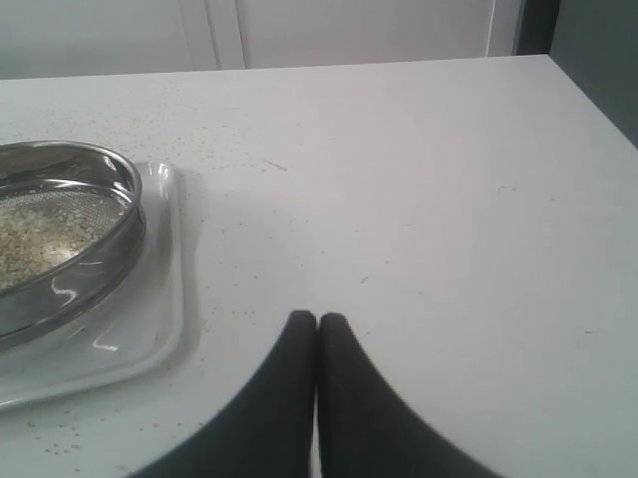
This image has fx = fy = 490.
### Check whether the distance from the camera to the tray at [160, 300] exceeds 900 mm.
No

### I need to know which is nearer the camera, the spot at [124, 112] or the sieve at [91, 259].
The sieve at [91, 259]

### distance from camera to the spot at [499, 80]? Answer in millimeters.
621 mm

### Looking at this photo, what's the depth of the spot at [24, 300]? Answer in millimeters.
293 mm

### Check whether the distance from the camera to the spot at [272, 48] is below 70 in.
Yes

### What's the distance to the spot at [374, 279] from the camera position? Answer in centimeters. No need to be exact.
35 cm

